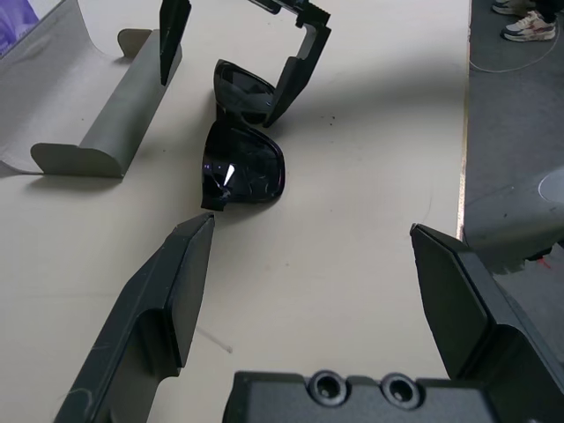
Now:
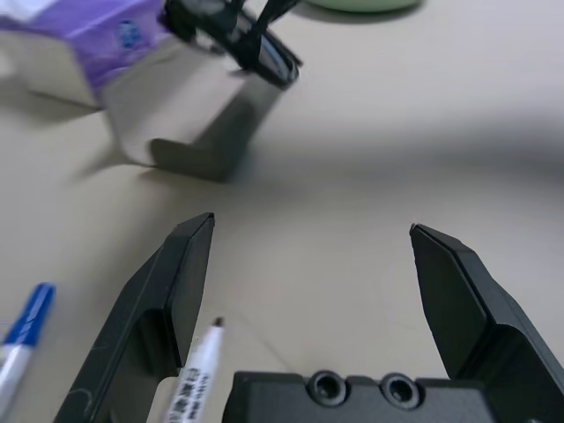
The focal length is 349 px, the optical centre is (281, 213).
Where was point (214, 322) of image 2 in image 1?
hidden
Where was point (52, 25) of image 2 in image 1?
out of view
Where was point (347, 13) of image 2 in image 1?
out of view
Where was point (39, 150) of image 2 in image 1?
out of view
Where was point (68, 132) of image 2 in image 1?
out of view
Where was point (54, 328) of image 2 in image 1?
out of view
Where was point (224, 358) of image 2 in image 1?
hidden
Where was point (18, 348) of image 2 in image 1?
out of view
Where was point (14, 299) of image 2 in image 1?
out of view
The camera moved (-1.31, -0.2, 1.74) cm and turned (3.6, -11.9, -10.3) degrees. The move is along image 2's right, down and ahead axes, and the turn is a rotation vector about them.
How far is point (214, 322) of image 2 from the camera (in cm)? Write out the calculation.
Match in image 1: hidden, so can't triangulate
Depth: about 19.7 cm
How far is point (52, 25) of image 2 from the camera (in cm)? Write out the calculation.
Match in image 1: out of view, so can't triangulate
Depth: about 28.1 cm
